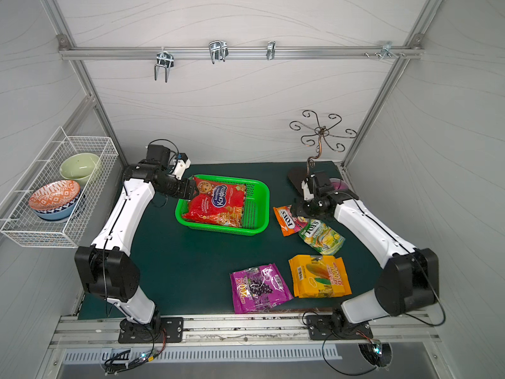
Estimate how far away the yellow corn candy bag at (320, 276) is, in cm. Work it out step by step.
Edges: (316, 255), (323, 297)
Actual size ≈ 14.3 cm
Apparent size = √((323 - 316)² + (297 - 255)²) = 43 px
Focal length ≈ 230 px
Distance = focal length · actual size / apparent size = 230 · 14.3 / 43 = 76.5 cm
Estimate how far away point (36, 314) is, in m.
0.677
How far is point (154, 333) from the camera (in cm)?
67.5
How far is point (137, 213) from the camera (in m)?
0.517
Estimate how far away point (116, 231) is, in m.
0.466
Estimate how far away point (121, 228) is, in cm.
47.2
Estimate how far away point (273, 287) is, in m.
0.789
